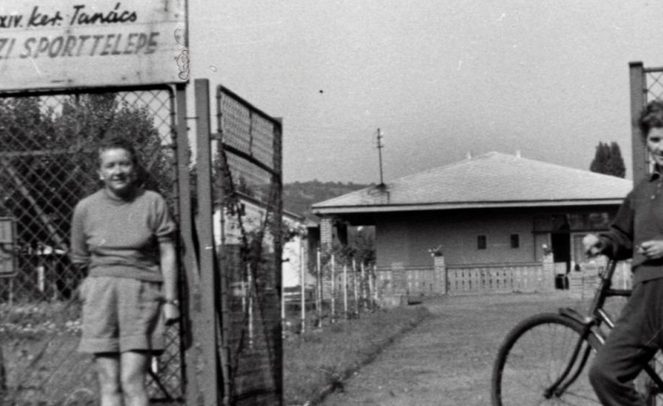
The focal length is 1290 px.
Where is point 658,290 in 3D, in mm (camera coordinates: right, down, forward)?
(1445, 387, 5624)

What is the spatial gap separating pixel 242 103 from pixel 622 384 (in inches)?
105

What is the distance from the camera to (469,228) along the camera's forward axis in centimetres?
4489

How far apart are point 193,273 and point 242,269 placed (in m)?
0.46

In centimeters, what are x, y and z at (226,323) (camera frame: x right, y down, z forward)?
(-54, 62, 673)

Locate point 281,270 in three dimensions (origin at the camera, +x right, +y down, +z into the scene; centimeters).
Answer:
(-32, 43, 834)

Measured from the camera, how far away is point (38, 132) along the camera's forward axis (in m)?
8.47

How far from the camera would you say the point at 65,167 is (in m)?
7.93

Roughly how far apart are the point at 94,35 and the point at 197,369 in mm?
1816

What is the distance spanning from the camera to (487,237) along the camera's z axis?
4483cm

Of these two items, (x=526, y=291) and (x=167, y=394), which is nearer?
(x=167, y=394)

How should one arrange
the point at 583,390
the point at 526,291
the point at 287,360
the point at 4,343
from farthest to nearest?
1. the point at 526,291
2. the point at 287,360
3. the point at 4,343
4. the point at 583,390

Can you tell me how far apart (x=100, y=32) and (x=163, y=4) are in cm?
36

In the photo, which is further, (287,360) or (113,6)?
(287,360)

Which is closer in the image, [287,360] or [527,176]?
[287,360]

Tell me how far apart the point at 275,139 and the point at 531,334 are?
238 cm

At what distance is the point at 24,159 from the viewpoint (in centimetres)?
816

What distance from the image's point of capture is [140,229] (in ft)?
21.2

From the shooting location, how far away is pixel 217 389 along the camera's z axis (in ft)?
21.8

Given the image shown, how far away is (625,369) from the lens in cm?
570

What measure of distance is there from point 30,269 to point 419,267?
35.6 metres

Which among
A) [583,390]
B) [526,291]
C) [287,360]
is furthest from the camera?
[526,291]

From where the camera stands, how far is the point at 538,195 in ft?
144
